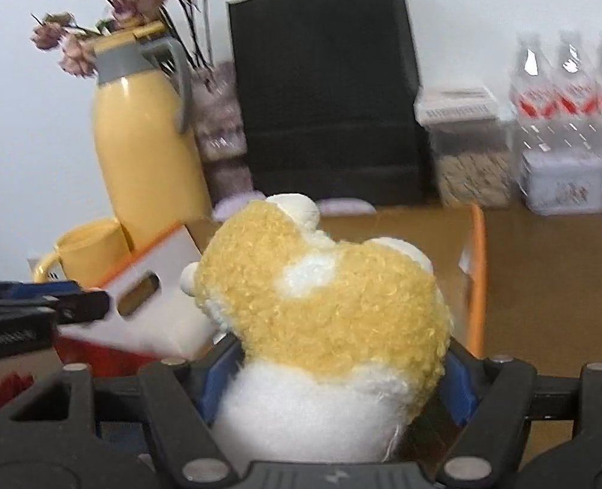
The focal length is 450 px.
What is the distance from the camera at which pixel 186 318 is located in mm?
384

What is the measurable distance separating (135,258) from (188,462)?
411mm

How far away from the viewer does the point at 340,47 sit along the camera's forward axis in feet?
1.79

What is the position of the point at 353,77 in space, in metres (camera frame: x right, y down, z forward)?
(0.067, -0.219, 0.554)

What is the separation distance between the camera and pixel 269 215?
130 mm

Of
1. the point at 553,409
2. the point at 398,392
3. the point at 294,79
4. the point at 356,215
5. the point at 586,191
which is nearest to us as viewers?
the point at 553,409

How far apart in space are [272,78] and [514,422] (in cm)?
60.6

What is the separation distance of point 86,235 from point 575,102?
69.6cm

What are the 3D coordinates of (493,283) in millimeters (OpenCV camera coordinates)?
(180, 38, 395)

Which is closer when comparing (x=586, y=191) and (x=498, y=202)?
(x=586, y=191)

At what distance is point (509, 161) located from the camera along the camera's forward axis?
0.52 m

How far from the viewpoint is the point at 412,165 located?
22.44 inches

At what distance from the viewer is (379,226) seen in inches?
16.89

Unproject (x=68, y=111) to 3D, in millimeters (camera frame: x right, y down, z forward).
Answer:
(-559, -309, 932)

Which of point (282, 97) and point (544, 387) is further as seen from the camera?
point (282, 97)

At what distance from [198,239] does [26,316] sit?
34.6 centimetres

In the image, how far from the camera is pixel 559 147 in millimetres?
536

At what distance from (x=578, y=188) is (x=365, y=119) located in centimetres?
29.3

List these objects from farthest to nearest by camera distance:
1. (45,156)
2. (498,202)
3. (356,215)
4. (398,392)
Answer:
(45,156) > (498,202) > (356,215) > (398,392)

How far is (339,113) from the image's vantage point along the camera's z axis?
585 millimetres

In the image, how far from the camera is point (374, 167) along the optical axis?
0.59m

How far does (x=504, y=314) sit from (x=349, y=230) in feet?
0.56

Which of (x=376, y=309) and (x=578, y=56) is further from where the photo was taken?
(x=578, y=56)
